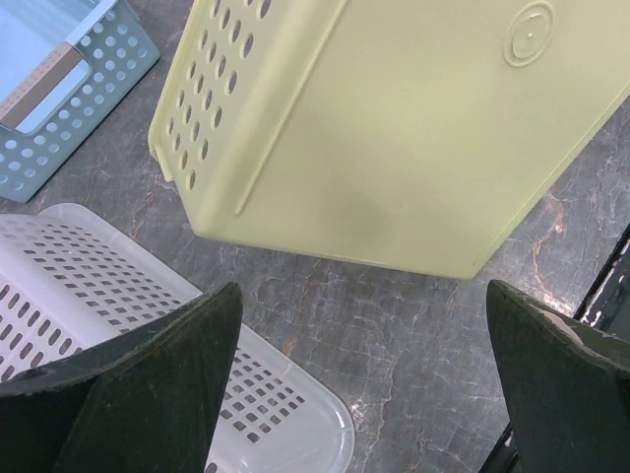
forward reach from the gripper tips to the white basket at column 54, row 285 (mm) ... 66
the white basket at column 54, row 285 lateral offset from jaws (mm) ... left by 194
